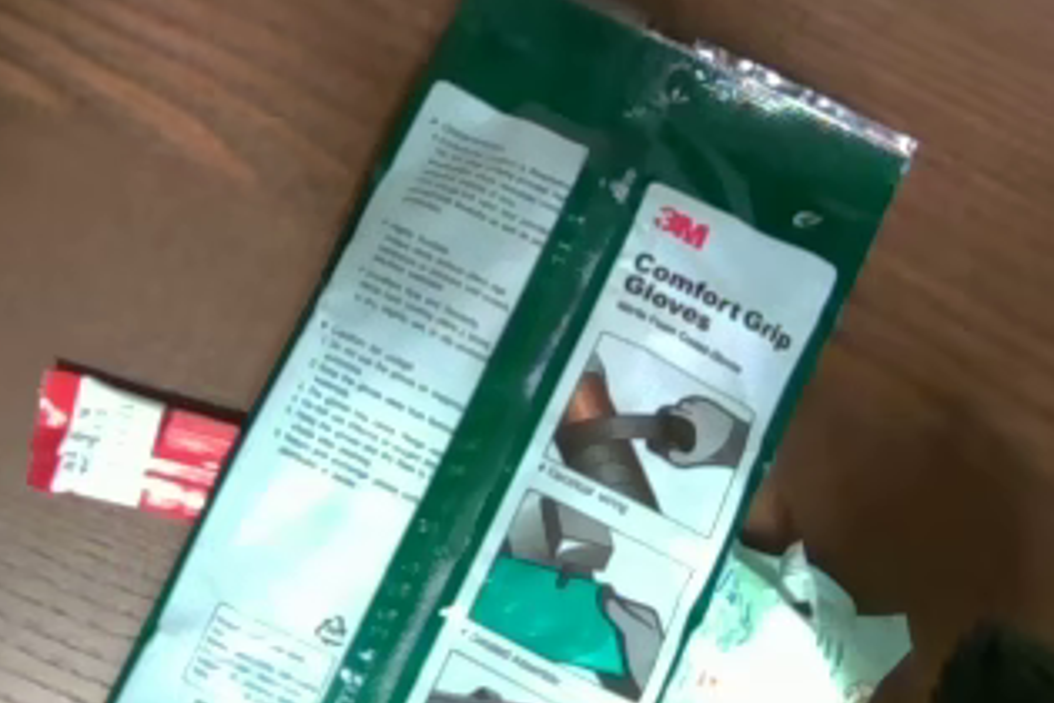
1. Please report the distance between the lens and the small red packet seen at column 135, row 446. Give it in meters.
roughly 0.304 meters
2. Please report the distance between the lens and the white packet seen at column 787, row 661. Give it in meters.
roughly 0.294 meters
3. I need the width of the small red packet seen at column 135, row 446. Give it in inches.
roughly 1.2 inches
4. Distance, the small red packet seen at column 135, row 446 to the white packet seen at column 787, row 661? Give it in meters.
roughly 0.188 meters
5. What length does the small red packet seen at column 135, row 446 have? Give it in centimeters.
roughly 5.2 centimeters
